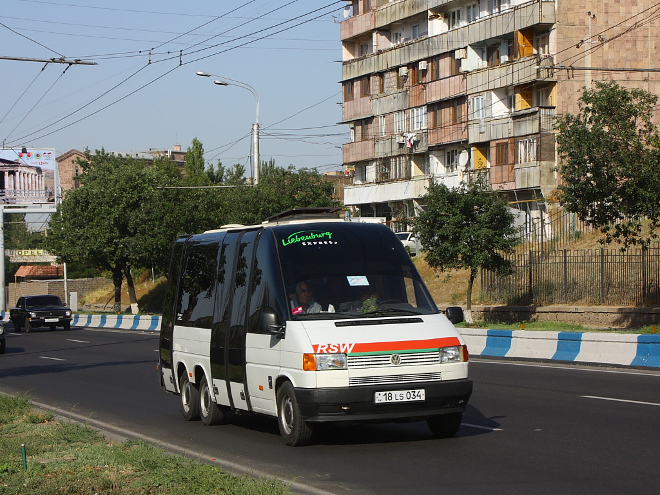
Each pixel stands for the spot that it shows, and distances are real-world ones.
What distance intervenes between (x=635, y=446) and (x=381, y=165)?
52.3 metres

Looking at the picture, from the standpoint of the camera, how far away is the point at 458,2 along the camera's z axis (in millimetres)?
52781

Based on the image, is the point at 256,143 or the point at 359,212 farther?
the point at 359,212

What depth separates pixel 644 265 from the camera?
28188 mm

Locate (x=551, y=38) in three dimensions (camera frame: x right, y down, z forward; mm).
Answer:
(10996, -10356, 46625)

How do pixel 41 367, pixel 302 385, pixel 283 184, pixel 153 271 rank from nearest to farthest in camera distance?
1. pixel 302 385
2. pixel 41 367
3. pixel 283 184
4. pixel 153 271

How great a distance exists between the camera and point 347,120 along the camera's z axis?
2495 inches

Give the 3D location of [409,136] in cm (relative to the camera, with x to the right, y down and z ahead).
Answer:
(474, -662, 5591)

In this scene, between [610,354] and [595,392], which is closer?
[595,392]

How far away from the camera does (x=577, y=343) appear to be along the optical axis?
19109 mm

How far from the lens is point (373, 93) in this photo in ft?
200

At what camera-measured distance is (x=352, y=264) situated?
10008 millimetres

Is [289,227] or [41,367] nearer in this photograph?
[289,227]

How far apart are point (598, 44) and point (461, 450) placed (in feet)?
134

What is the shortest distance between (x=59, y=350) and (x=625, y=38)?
32.5 meters

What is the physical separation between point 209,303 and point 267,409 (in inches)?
82.9

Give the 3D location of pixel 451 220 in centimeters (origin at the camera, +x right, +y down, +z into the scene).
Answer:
(413, -93, 3194)

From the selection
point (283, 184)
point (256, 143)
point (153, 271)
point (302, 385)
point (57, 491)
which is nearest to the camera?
point (57, 491)

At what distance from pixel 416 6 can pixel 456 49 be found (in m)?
5.54

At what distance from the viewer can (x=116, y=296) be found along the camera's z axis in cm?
6012

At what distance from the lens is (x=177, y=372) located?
497 inches

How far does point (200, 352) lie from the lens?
1173 cm

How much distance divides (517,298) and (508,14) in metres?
19.3
